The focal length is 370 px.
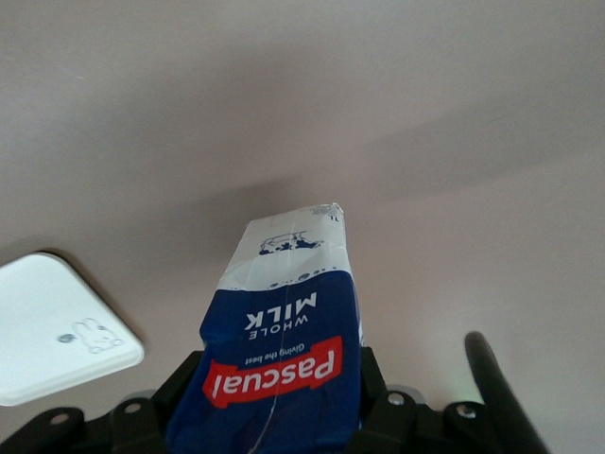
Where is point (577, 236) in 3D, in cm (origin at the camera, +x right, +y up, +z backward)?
(34.2, -1.1, -45.5)

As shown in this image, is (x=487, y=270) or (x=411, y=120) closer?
(x=411, y=120)

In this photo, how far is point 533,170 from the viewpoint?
16.17 inches

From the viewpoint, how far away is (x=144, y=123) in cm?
38.6

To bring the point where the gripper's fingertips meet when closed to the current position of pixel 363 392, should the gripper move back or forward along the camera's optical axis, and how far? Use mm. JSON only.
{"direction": "back", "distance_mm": 39}

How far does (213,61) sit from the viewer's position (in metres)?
0.355

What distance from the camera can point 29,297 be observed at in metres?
0.498

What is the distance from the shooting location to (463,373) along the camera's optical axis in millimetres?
586

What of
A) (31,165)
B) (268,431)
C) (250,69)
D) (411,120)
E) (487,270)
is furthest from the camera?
(487,270)

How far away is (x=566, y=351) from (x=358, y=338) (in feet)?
1.942

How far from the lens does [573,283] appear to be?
493 mm

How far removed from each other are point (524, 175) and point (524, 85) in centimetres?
10.1

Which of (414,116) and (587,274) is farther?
(587,274)

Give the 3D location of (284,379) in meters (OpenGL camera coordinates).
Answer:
(-0.007, -0.052, -0.125)

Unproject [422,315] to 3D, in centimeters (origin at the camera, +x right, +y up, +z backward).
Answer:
(16.8, -12.4, -52.2)

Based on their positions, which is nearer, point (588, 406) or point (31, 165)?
point (31, 165)

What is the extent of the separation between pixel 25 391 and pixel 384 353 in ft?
1.928

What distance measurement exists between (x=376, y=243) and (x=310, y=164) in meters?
0.134

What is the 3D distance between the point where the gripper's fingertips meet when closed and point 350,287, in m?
0.046

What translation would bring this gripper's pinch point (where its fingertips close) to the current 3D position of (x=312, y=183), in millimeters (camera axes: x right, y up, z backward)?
(19, 111, -257)

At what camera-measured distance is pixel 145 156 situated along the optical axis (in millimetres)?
404

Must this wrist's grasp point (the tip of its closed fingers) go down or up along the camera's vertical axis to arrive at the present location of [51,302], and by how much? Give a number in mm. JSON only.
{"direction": "down", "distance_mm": 42}

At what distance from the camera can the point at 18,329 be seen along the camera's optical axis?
52.8 centimetres

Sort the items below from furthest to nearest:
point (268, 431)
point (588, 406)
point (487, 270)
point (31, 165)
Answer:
point (588, 406) → point (487, 270) → point (31, 165) → point (268, 431)

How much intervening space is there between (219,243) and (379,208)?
20.2 centimetres

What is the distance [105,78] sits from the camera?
363mm

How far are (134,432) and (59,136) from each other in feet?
1.313
